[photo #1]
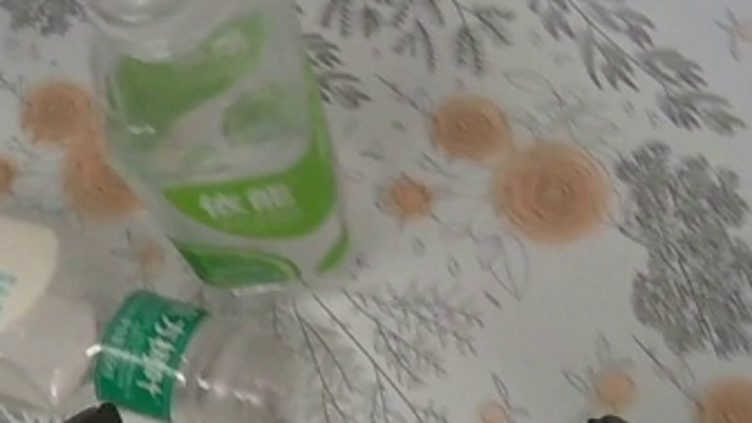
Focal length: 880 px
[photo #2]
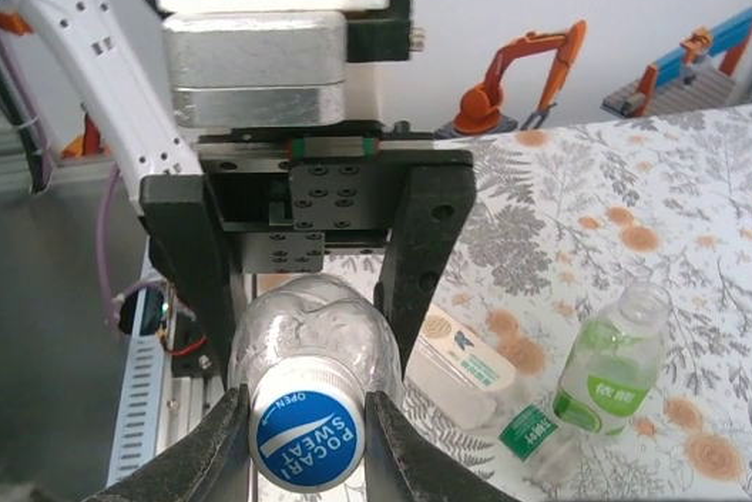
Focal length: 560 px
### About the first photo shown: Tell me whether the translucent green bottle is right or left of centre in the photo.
Left

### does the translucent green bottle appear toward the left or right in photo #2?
Right

